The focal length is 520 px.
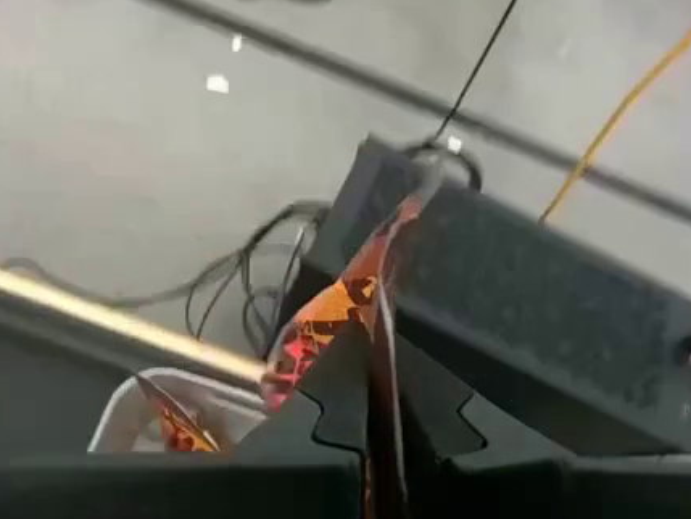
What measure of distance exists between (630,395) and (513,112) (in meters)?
1.249

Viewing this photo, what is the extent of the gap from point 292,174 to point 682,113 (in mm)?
1577

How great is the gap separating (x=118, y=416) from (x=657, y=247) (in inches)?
72.83

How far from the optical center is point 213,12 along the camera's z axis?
62.81 inches

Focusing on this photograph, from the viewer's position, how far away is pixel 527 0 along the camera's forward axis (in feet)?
6.736

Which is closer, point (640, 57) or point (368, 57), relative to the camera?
point (368, 57)

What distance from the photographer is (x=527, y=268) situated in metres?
0.788

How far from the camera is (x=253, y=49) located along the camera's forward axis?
1.573 metres

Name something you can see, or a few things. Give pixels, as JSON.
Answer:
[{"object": "orange sachet", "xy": [327, 310]}]

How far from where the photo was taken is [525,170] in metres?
1.689

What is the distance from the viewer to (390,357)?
88 mm

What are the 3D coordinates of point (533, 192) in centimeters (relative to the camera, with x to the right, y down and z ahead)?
(58.2, -20.8, 165.3)

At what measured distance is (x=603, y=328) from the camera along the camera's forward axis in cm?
78.0

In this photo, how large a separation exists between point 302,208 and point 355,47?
0.662 meters

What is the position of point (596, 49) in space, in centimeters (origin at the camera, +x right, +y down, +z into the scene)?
(96.7, -81.1, 205.0)

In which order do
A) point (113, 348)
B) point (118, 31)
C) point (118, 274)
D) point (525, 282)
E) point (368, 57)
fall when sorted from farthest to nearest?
point (368, 57) > point (118, 31) > point (118, 274) > point (525, 282) > point (113, 348)

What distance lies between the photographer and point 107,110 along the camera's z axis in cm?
134.7

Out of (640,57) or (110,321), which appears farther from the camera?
(640,57)
